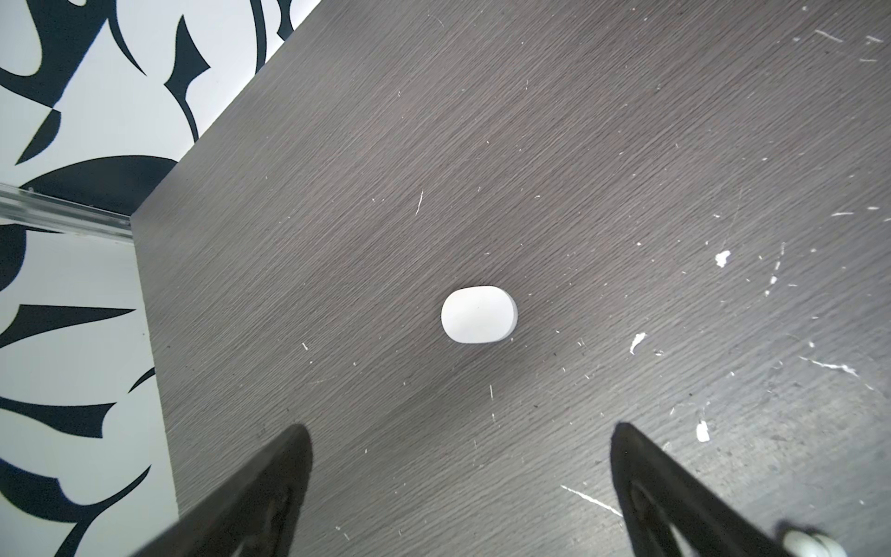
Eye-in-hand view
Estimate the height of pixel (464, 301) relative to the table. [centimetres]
2.5 cm
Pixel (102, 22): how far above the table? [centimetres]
12.5 cm
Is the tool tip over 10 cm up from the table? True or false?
True
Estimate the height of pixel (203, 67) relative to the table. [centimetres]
3.3 cm
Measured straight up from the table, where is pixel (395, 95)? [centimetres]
0.0 cm
